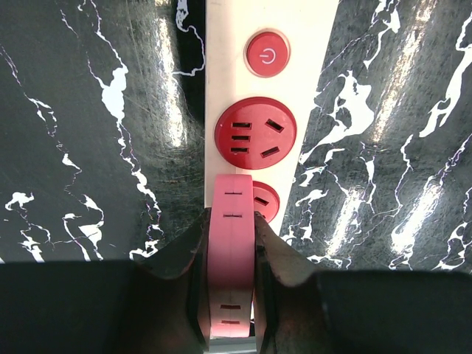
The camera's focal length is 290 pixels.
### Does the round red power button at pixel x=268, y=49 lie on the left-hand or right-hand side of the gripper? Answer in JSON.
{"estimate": "right"}

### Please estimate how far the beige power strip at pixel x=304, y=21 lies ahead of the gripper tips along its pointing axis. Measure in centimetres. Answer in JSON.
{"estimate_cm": 2.4}

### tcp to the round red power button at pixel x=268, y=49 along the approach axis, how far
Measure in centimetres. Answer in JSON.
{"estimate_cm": 2.1}

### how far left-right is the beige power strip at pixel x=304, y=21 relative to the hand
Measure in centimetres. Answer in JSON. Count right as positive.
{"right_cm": 2.5}

